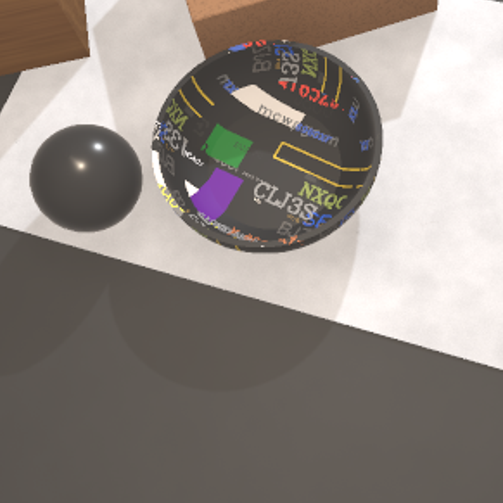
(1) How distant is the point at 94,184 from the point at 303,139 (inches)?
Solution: 5.4 in
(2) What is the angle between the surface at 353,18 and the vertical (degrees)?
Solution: 0 degrees
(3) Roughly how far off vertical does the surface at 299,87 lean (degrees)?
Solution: 42 degrees
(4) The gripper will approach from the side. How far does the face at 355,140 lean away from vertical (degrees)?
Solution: 44 degrees
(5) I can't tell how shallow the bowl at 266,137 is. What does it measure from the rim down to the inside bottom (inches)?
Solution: 1.6 in
